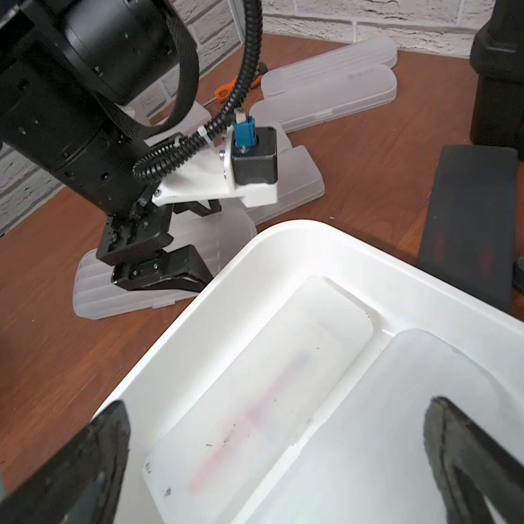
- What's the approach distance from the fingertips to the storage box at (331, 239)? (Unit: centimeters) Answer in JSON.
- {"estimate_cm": 16.3}
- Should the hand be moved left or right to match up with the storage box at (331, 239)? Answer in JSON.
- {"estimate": "right"}
